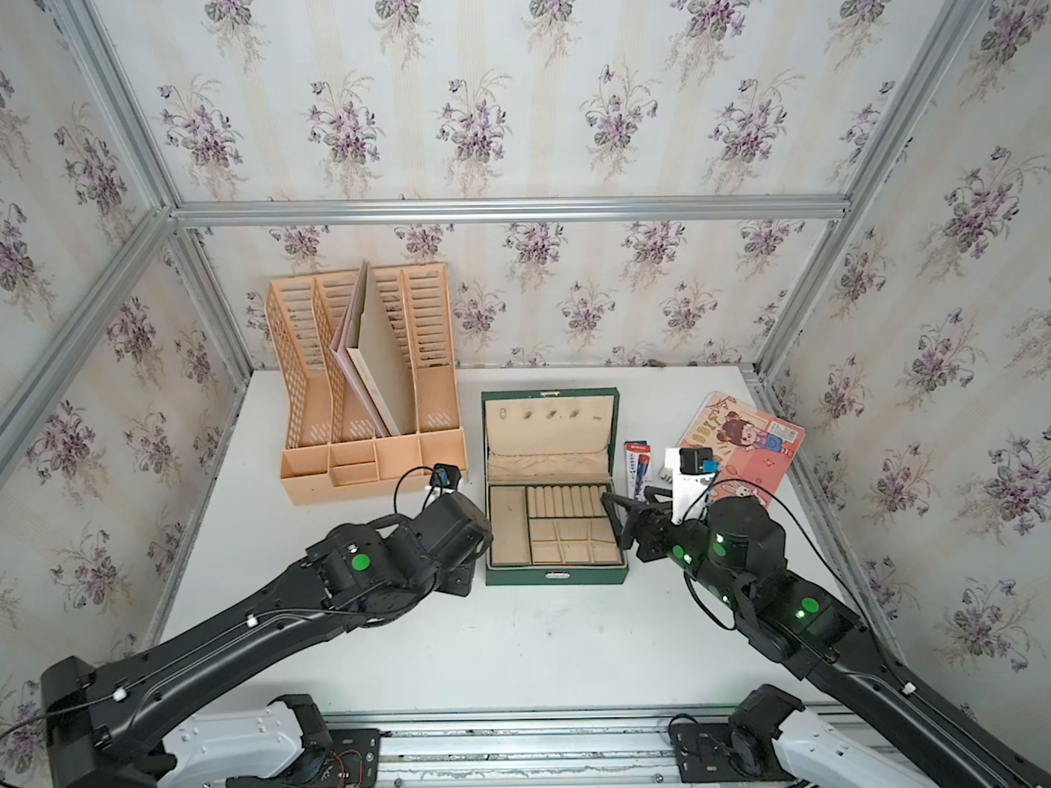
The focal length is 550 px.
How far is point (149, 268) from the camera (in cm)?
86.7
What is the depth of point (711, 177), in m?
0.96
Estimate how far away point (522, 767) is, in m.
0.74
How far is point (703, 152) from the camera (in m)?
0.93
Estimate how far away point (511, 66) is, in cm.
83.3
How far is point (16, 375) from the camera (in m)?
0.68
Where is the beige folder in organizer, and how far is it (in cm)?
(374, 355), 101.1 cm
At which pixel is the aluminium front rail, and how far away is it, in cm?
(465, 754), 76.2 cm
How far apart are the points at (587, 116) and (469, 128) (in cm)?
19.2
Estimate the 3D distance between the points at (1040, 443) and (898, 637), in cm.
39.1
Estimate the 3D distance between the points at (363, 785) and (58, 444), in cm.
61.1
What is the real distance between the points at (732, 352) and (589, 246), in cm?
45.3
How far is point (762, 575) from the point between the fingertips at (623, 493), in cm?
23.0
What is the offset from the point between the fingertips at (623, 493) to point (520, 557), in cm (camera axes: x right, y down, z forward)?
-13.2, 12.6, 15.2
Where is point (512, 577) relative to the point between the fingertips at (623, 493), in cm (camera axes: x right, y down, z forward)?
-14.6, 15.6, 14.0
